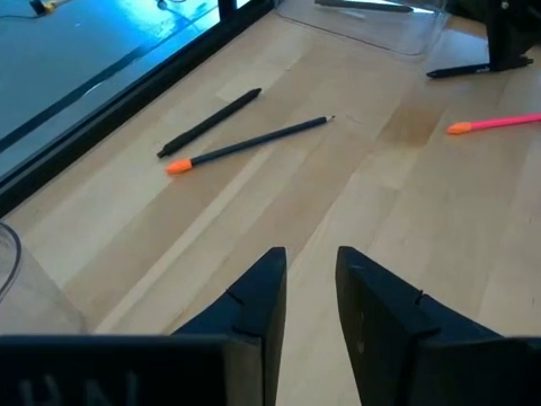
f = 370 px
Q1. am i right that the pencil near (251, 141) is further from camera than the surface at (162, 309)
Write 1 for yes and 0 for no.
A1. 1

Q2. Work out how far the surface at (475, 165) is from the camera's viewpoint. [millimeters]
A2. 361 mm

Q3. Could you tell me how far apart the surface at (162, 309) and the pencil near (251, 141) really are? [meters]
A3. 0.19 m

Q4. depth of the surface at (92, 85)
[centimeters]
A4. 191 cm

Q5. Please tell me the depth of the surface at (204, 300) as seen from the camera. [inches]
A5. 11 in

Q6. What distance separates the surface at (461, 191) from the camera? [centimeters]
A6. 34 cm

